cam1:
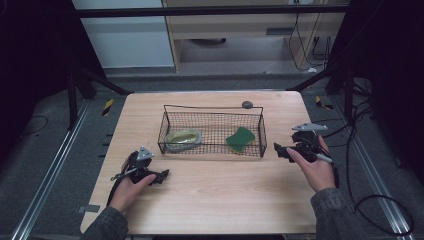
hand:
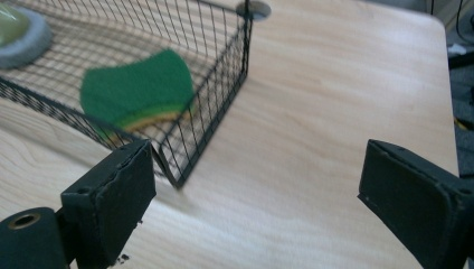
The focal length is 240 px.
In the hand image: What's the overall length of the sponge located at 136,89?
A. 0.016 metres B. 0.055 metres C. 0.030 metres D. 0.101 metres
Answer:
D
